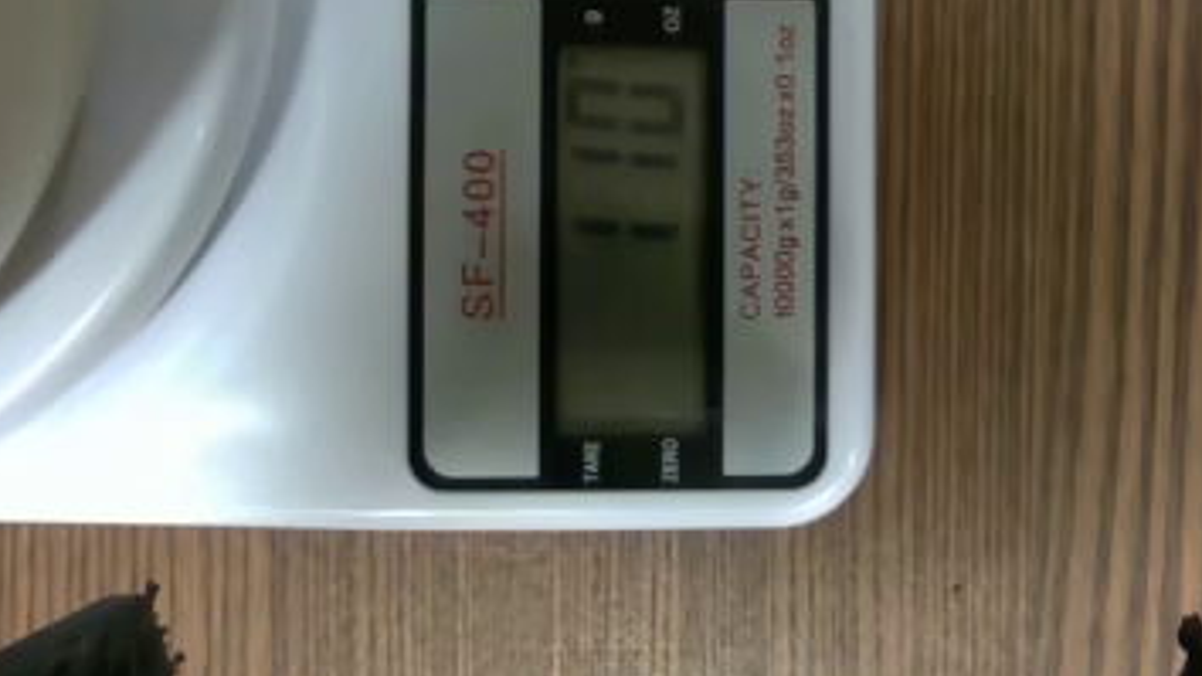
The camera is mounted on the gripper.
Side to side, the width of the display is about 20 millimeters.
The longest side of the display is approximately 51 millimeters.
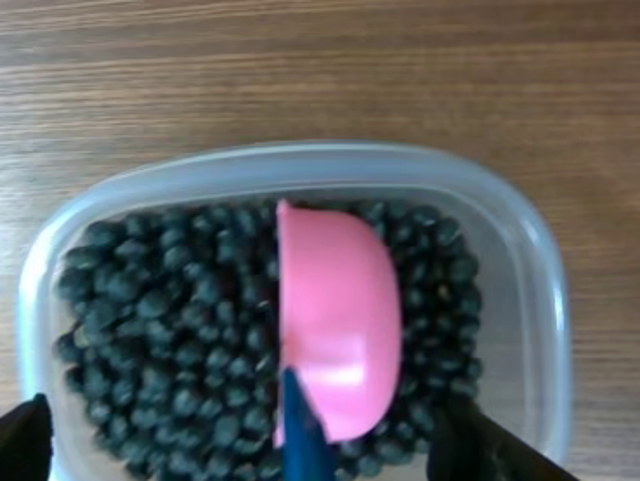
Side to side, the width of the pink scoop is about 36 millimeters.
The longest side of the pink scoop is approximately 68 millimeters.
